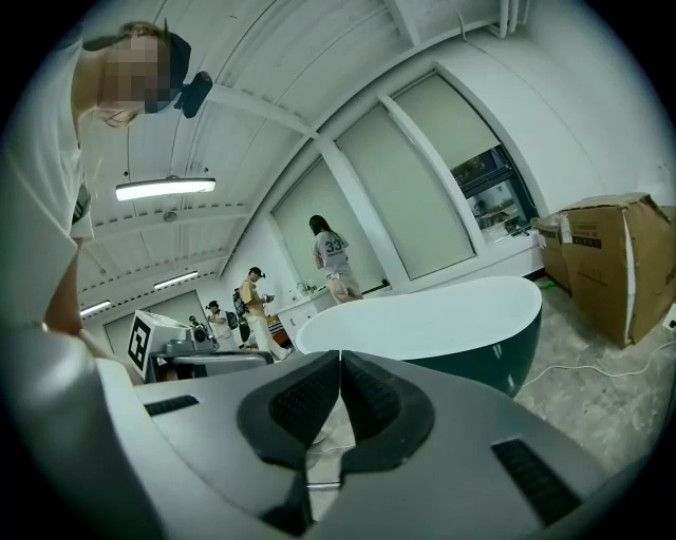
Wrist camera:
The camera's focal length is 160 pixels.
Input: From this vantage point, how far off is pixel (322,334)? A rough figure will do.
Output: ~1.1 m
Input: How far do you reckon pixel (266,173) is from pixel (367,224)? A rough figure will do.
Output: ~1.9 m
Input: is pixel (396,320) more distant from the lens than pixel (246,207)
Output: No
